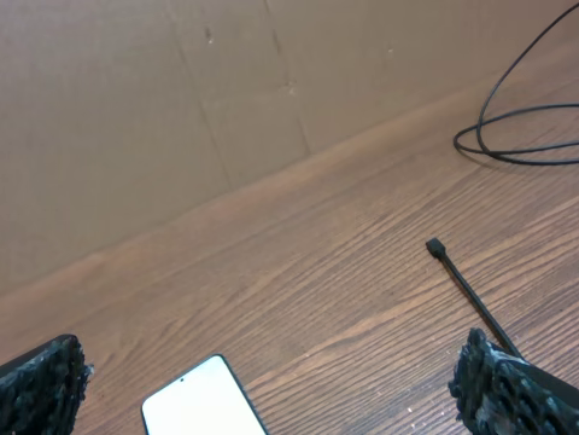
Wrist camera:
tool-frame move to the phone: Left: 2 in, down: 7 in and forward: 5 in
